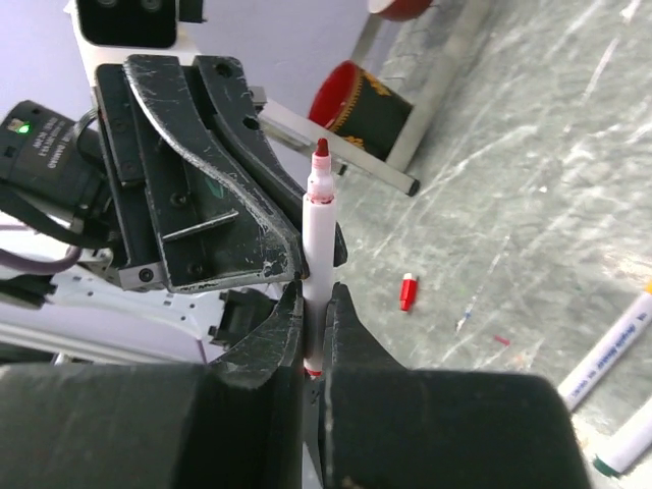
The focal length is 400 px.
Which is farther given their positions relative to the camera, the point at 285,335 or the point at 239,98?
the point at 239,98

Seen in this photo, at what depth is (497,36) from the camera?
0.475 m

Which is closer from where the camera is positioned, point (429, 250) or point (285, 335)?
point (285, 335)

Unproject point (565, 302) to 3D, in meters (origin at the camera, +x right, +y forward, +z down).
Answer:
(0.164, 0.281, 0.042)

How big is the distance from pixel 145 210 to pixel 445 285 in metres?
0.300

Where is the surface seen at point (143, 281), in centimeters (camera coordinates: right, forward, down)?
(-7.8, 16.4, 1.6)

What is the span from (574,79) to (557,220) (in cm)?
13.5

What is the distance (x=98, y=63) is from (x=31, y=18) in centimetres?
60.8

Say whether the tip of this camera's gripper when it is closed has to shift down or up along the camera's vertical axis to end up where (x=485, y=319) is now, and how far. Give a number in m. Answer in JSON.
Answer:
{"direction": "down", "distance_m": 0.046}

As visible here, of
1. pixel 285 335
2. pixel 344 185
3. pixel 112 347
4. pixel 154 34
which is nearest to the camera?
pixel 285 335

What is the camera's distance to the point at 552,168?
13.14 inches

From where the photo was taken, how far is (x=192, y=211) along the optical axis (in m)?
0.165

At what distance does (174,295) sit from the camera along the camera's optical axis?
49.8 centimetres

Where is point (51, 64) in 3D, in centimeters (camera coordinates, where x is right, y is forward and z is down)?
(-44.8, 62.8, -28.3)

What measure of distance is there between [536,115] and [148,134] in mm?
347

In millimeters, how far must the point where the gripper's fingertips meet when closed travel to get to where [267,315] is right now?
409

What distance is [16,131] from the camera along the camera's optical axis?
20.4 cm

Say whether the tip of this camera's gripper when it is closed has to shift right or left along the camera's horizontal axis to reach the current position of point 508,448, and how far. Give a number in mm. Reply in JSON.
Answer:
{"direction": "right", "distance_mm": 19}

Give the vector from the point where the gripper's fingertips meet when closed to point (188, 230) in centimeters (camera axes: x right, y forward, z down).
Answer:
(-5.3, 1.0, -2.3)

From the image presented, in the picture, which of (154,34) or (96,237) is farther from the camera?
(96,237)

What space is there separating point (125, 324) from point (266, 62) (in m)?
0.571

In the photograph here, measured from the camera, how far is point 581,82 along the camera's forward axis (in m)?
0.340

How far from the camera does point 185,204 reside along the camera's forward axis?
16.4 centimetres

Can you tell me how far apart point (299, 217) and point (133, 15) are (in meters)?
0.134

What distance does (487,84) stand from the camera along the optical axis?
1.501 ft

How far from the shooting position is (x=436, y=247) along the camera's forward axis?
0.431 metres

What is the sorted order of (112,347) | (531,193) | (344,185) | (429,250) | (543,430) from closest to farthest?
1. (543,430)
2. (531,193)
3. (429,250)
4. (344,185)
5. (112,347)
